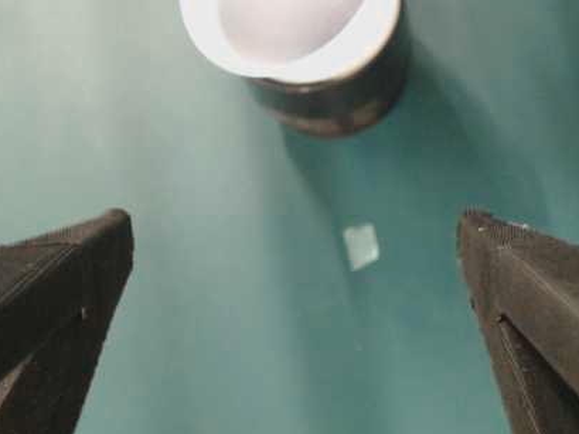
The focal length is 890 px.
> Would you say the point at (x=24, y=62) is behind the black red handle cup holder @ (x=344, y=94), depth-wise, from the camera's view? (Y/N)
Y
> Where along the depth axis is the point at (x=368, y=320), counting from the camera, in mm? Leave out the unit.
358
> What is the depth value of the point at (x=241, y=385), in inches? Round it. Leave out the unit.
14
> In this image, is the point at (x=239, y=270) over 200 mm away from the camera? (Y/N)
Y
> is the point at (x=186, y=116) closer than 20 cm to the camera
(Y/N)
N
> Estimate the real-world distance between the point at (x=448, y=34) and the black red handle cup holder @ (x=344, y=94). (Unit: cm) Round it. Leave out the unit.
8
